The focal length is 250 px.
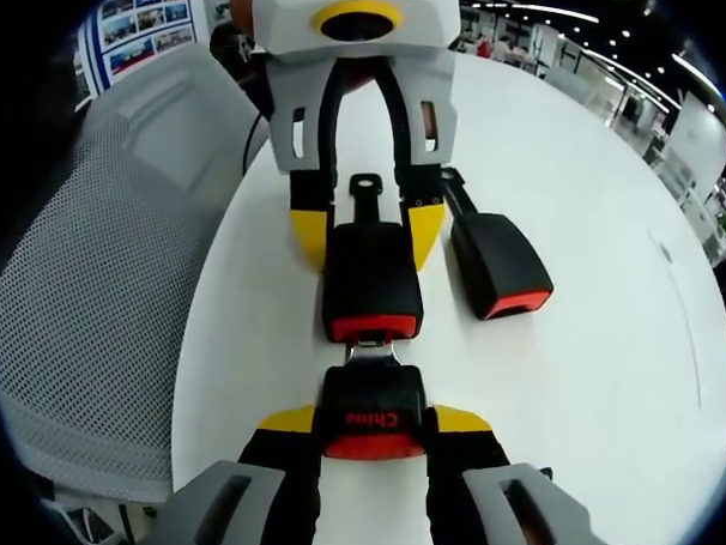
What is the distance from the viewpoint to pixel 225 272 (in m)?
0.178

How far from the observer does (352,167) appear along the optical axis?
0.243m

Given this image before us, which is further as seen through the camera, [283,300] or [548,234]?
[548,234]

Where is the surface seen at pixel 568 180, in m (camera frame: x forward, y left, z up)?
(0.249, -0.282, 0.132)

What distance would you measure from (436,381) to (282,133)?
0.531 feet

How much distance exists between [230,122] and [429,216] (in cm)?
29.7

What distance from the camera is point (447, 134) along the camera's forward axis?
11.8 cm

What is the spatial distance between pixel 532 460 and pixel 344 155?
31.6cm

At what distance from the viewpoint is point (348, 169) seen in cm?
24.1

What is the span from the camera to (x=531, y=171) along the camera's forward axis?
0.249 meters

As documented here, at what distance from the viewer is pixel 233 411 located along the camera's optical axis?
0.403 ft

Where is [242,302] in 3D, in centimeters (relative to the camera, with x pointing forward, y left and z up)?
(16.4, 8.5, -2.0)

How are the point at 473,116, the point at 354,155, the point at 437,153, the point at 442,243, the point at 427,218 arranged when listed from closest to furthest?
the point at 437,153 < the point at 427,218 < the point at 442,243 < the point at 354,155 < the point at 473,116

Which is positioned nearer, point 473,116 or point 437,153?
point 437,153

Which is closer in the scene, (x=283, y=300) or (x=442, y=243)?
(x=283, y=300)

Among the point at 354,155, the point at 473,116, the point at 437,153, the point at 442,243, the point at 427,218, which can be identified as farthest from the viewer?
the point at 473,116

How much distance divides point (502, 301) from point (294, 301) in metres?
0.129

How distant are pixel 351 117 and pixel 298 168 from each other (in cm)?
25.3

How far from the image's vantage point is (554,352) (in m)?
0.134

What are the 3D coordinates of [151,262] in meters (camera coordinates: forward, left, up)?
(0.174, 0.194, 0.012)

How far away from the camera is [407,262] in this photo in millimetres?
146

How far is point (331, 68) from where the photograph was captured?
0.316 ft

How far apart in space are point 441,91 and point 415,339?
142mm
